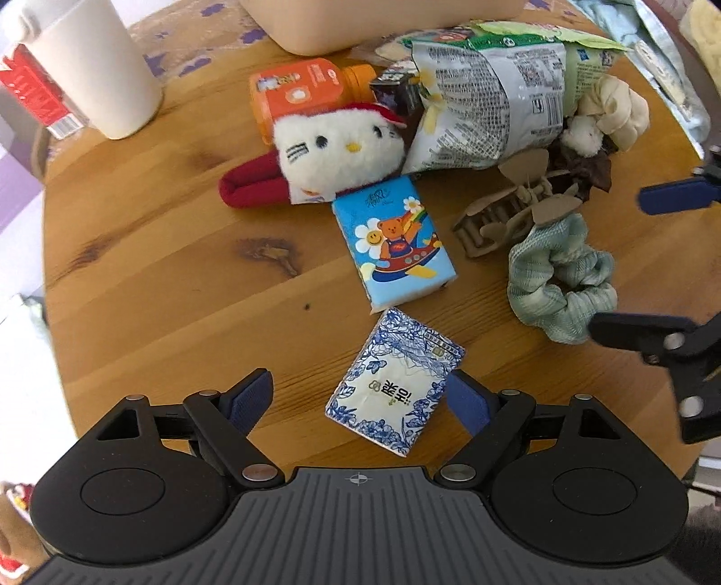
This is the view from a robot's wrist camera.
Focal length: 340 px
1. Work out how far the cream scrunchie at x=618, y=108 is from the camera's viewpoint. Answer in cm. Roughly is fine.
13 cm
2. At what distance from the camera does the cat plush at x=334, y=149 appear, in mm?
144 mm
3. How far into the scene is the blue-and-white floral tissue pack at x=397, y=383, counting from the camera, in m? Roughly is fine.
0.15 m
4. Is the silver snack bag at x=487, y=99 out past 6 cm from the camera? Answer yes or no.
yes
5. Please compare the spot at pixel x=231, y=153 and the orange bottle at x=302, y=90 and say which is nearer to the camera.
the orange bottle at x=302, y=90
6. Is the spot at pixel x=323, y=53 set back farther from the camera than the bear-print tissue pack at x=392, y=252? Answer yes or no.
yes
